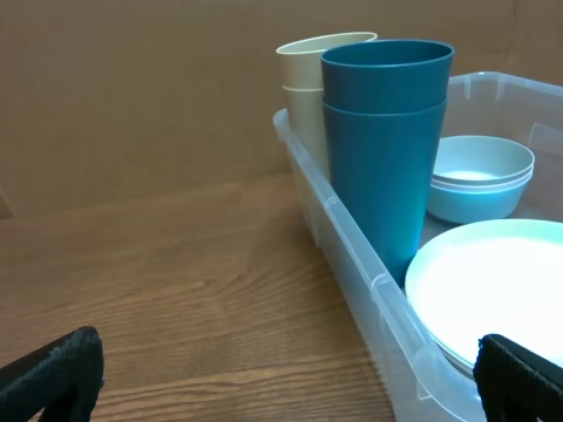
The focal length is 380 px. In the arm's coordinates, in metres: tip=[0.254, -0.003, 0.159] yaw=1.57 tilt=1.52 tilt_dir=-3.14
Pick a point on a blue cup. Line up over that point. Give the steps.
Blue cup: at (386, 75)
Where the gripper would land: below the picture
Gap right in the picture ~ 0.061 m
Gap up in the picture ~ 0.173 m
Picture right, in the arm's axes = (cos(yaw), sin(yaw)) = (cos(1.57), sin(1.57)) = (0.001, 1.000)
Picture up, in the arm's axes = (-sin(yaw), cos(yaw)) = (-1.000, 0.001)
Move = gap right * picture right + gap up * picture up = 0.061 * (0.001, 1.000) + 0.173 * (-1.000, 0.001) = (-0.173, 0.061) m
Target = tip + move = (0.254, -0.003) + (-0.173, 0.061) = (0.081, 0.058) m
Distance to move = sqrt((-0.173)**2 + 0.061**2) = 0.183 m
Lined up to begin with (within 0.02 m)? 0.183 >= 0.02, so no
